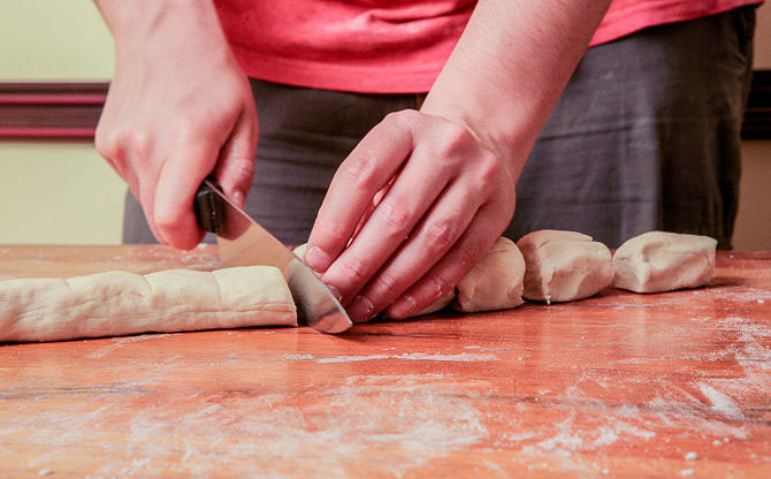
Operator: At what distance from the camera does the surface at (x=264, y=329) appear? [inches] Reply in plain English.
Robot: In this image, the depth of the surface at (x=264, y=329) is roughly 19.1 in.
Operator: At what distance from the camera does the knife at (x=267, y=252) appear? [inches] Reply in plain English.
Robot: In this image, the depth of the knife at (x=267, y=252) is roughly 20.3 in.
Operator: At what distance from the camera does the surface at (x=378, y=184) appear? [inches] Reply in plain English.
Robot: In this image, the depth of the surface at (x=378, y=184) is roughly 18.2 in.
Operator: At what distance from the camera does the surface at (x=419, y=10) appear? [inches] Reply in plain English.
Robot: In this image, the depth of the surface at (x=419, y=10) is roughly 26.0 in.
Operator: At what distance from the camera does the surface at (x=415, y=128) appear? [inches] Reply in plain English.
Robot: In this image, the depth of the surface at (x=415, y=128) is roughly 18.6 in.
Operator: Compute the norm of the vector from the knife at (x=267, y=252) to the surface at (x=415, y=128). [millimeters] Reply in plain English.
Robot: The 3D distance between the knife at (x=267, y=252) and the surface at (x=415, y=128) comes to 107 mm.
